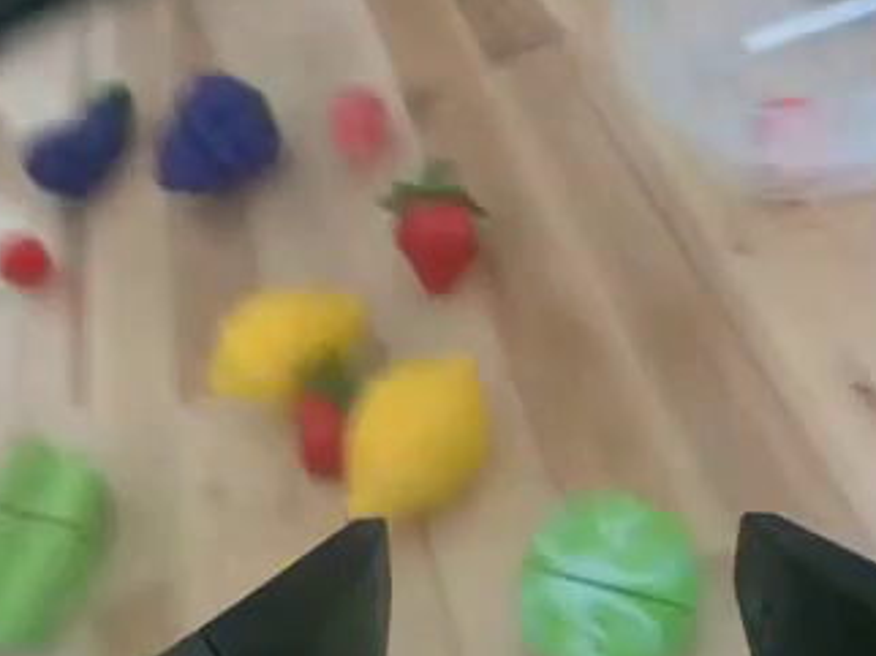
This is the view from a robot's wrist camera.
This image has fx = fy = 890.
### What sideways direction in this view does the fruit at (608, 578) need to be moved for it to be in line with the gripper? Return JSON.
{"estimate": "left"}

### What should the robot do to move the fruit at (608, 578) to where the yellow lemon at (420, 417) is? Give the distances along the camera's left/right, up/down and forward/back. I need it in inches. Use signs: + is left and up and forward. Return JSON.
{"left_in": 2.0, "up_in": 1.6, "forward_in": 2.0}

